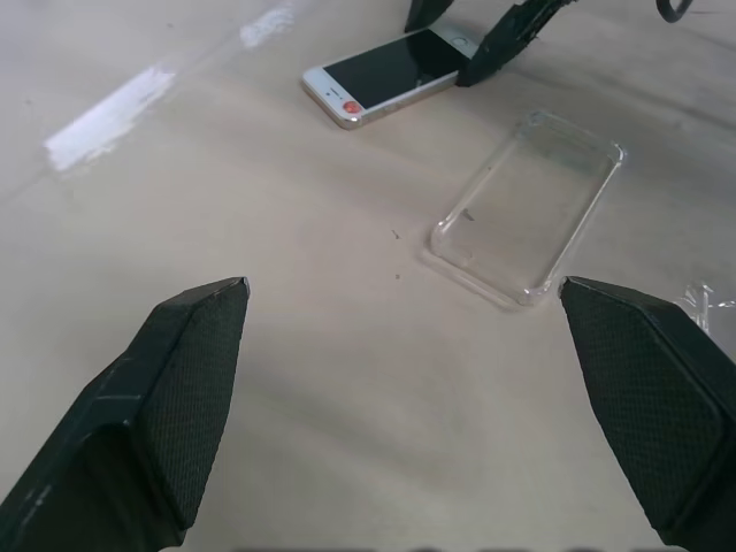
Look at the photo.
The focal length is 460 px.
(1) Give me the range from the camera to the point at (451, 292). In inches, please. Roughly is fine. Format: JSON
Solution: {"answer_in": 8}
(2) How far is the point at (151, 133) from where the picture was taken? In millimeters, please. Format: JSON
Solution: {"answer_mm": 246}
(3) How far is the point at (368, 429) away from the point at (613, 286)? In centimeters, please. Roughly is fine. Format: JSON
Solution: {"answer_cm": 10}
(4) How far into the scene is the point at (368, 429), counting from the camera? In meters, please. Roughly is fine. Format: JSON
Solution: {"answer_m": 0.16}
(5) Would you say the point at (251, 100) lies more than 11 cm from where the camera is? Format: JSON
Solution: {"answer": true}
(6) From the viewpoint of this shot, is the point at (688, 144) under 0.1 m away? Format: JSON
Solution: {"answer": false}
